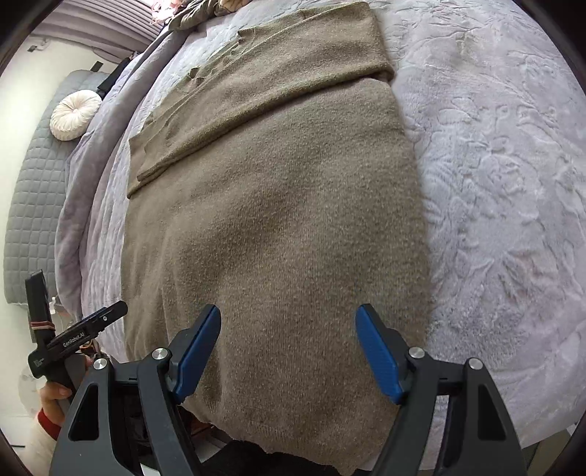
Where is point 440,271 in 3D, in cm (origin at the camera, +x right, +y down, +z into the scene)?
(8.8, 1.2, 10.9)

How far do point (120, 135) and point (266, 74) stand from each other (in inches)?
21.91

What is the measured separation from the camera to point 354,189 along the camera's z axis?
0.134 m

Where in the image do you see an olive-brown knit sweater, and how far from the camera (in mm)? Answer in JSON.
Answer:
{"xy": [286, 220], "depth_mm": 159}

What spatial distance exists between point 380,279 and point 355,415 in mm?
93

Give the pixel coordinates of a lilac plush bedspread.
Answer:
[505, 176]

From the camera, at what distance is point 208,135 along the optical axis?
0.215 metres

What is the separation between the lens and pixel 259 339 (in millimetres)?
156

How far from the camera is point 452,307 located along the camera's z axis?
103 millimetres

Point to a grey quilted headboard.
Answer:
(33, 205)

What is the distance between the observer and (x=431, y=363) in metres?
0.061

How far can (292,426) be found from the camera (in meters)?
0.137

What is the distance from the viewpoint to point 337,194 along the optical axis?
14.0cm

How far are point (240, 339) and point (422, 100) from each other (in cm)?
23.0

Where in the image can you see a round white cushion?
[75,114]

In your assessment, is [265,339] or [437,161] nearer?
[437,161]

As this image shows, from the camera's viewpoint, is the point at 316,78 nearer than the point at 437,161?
No

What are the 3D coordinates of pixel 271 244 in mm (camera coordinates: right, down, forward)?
(-12, -4, 162)

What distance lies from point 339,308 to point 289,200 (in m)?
0.082

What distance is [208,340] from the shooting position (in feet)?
0.307

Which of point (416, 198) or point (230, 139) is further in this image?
point (230, 139)
